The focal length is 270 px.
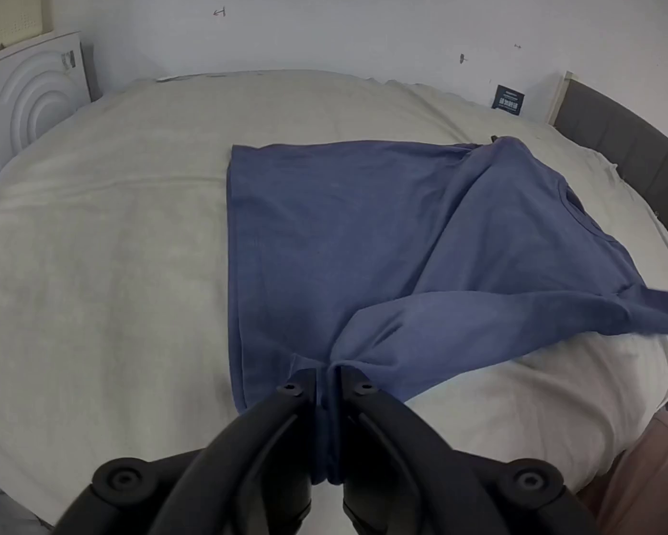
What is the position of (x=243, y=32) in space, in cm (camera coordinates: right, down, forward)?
(-33.3, -87.8, 73.2)

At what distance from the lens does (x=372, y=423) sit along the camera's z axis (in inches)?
2.82

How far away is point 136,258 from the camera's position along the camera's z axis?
208mm

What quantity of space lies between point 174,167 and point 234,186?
121 mm

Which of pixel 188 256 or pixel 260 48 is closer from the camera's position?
pixel 188 256

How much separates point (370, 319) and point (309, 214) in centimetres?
12.2

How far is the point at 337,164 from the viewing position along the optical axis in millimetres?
300

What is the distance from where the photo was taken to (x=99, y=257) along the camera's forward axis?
0.201 meters

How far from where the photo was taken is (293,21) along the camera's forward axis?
725 mm

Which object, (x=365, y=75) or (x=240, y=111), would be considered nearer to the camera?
(x=240, y=111)

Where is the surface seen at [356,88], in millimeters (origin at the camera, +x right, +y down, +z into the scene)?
(69, -519, 683)

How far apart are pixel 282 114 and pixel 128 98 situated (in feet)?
1.867

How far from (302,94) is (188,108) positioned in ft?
0.894

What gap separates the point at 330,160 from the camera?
305 mm

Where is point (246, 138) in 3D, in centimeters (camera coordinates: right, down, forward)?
(-13.4, -19.7, 37.3)

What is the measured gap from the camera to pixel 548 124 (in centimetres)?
102.5

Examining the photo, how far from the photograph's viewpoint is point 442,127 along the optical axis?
533 mm

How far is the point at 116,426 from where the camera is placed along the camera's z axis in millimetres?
124

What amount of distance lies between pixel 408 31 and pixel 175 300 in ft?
3.857

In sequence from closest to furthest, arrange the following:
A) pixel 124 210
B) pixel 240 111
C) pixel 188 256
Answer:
pixel 188 256 → pixel 124 210 → pixel 240 111

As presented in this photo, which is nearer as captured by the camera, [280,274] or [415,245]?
[280,274]

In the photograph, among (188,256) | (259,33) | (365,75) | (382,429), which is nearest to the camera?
(382,429)

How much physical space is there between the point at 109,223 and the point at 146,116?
38.6cm
